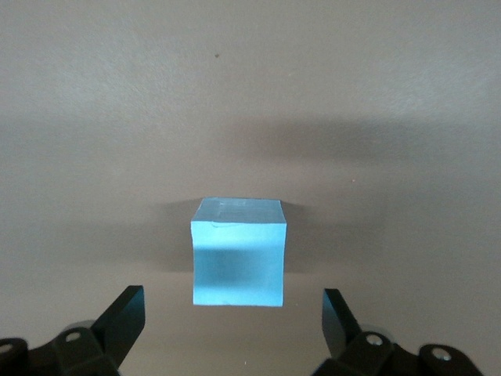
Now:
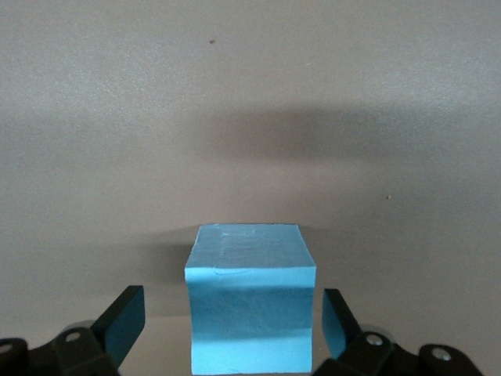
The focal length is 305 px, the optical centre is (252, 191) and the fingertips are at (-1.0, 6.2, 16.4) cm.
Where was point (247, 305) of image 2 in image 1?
[236, 251]
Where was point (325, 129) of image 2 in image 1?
[314, 135]
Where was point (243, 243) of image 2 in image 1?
[236, 209]
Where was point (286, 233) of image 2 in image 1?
[270, 205]
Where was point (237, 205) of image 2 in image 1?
[234, 186]
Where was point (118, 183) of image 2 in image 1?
[141, 162]
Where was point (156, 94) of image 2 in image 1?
[173, 94]
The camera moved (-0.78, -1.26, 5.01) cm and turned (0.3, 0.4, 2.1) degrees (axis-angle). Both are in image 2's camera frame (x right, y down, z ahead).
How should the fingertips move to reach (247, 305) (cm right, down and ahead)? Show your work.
Match in image 1: (236, 251)
Lens distortion: small
Without the rotation = (236, 251) rotated by (-0.3, -0.4, -2.1) degrees = (236, 253)
Parallax in y = 253 - 305 = -52 px
Pixels from centre = 253 - 191 = 62 px
Depth = (focal length × move down - pixels from centre × move ahead) / parallax = (305 × (-1.26) - 62 × 5.01) / (-52) = (-384.3 - 310.62) / (-52) = -694.92 / (-52) = 13.4 cm
Right of the camera = (x - centre x) × depth / focal length = (247 - 252) × 13.4 / 305 = -0.2 cm
Down from the camera = (y - centre y) × depth / focal length = (305 - 191) × 13.4 / 305 = 5.0 cm
From the fingertips = (right, down, depth) - fingertips = (-0.2, 5.0, 13.4) - (-1.0, 6.2, 16.4) = (0.8, -1.2, -3.0) cm
Between the fingers? maybe
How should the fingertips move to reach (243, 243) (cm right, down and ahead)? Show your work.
Match in image 1: (236, 209)
Lens distortion: small
Without the rotation = (236, 209) rotated by (-0.3, -0.4, -2.1) degrees = (235, 211)
Parallax in y = 211 - 243 = -32 px
Pixels from centre = 211 - 191 = 20 px
Depth = (focal length × move down - pixels from centre × move ahead) / parallax = (305 × (-1.26) - 20 × 5.01) / (-32) = (-384.3 - 100.2) / (-32) = -484.5 / (-32) = 15.1 cm
Right of the camera = (x - centre x) × depth / focal length = (243 - 252) × 15.1 / 305 = -0.4 cm
Down from the camera = (y - centre y) × depth / focal length = (243 - 191) × 15.1 / 305 = 2.6 cm
From the fingertips = (right, down, depth) - fingertips = (-0.4, 2.6, 15.1) - (-1.0, 6.2, 16.4) = (0.6, -3.6, -1.3) cm
Between the fingers? no
